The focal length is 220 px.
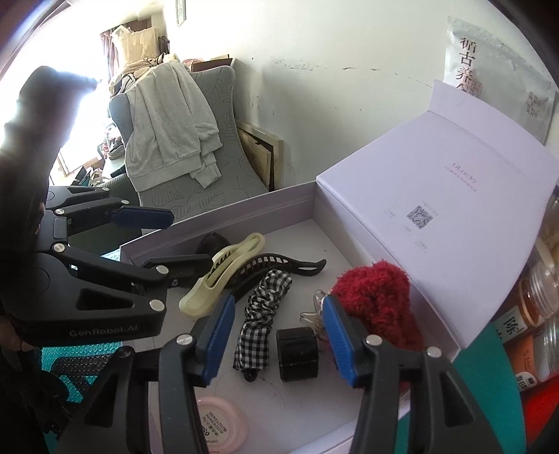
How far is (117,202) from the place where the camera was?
0.13 metres

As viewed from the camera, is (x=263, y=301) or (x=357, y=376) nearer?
(x=357, y=376)

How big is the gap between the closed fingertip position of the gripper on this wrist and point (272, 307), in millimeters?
45

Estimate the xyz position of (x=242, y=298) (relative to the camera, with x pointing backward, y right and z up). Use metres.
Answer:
(-0.199, -0.034, -0.057)

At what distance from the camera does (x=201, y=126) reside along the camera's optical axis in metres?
0.63

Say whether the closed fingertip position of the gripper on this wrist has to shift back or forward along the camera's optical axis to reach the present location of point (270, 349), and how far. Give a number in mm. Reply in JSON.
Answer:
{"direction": "forward", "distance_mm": 39}

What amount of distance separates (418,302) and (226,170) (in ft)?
2.42

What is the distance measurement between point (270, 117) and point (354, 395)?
798 mm

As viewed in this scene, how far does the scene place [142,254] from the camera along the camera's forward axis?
18.9cm

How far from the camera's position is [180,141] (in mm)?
615

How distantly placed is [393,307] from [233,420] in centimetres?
13.3

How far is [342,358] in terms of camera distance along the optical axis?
77 mm

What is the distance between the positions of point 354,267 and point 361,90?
388 millimetres

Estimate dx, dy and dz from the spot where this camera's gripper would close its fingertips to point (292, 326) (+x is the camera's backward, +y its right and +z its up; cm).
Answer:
(-5.3, 1.2, -4.2)

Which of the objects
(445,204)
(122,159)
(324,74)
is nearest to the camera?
(445,204)

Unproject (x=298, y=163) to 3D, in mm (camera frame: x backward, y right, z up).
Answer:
(-673, 70, 254)

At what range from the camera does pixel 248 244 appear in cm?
20.7

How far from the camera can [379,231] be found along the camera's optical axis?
0.574 ft

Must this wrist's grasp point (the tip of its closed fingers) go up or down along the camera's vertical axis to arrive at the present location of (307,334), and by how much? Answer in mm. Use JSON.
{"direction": "down", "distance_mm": 29}

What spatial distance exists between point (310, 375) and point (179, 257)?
122mm

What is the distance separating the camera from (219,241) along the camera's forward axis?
20.0 centimetres

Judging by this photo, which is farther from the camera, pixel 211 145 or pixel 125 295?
pixel 211 145

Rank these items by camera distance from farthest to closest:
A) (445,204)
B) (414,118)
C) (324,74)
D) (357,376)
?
(324,74)
(414,118)
(445,204)
(357,376)

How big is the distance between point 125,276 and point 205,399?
4.39 inches

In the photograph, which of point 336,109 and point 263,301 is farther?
point 336,109

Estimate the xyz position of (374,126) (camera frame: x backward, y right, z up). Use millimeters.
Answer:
(-375, 205, 241)

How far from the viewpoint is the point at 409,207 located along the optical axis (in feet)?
0.56
